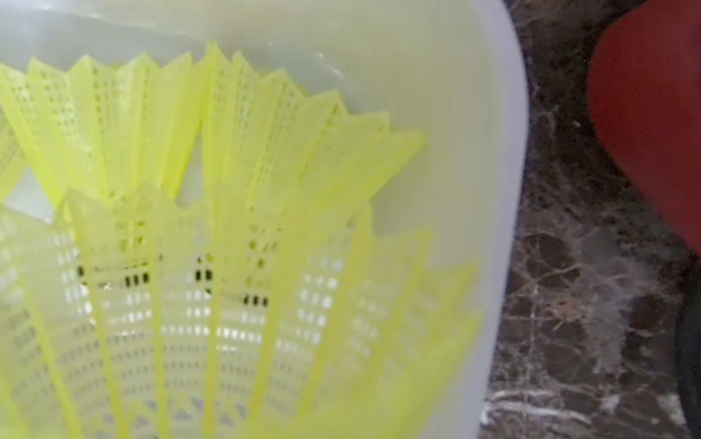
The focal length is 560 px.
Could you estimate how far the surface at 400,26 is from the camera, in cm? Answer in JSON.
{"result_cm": 15.4}
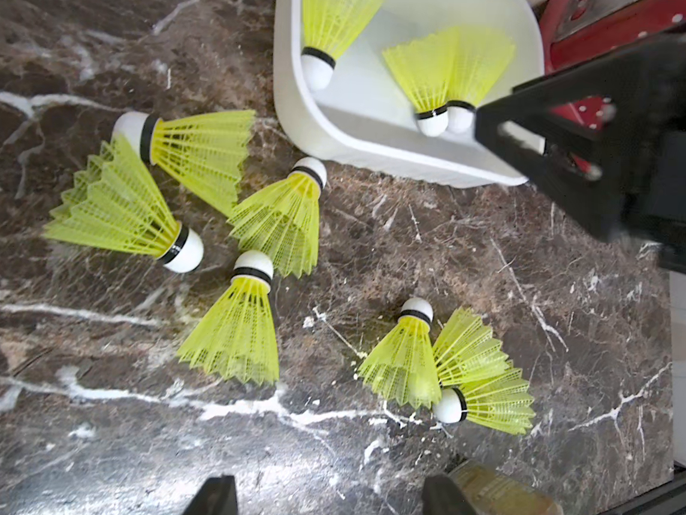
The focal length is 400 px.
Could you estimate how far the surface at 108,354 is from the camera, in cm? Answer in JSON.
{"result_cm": 23.5}
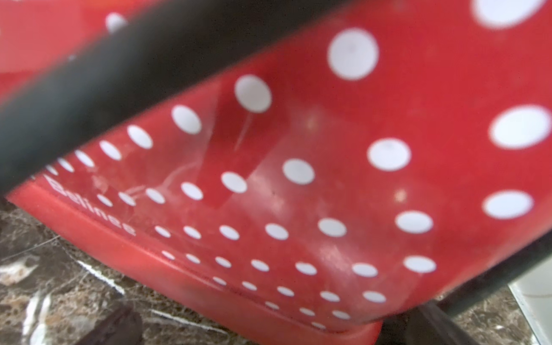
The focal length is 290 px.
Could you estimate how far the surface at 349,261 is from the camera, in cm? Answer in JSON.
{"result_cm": 7.5}
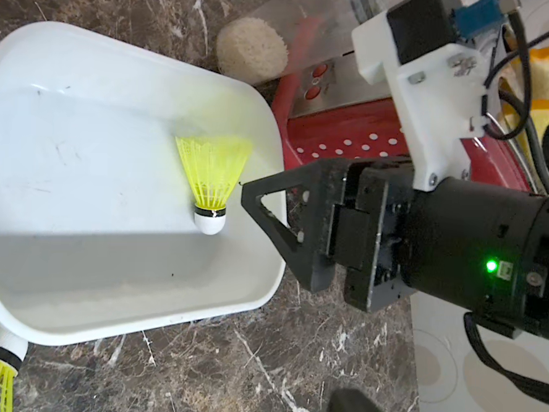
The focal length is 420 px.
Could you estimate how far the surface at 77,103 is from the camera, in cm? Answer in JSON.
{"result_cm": 26.8}
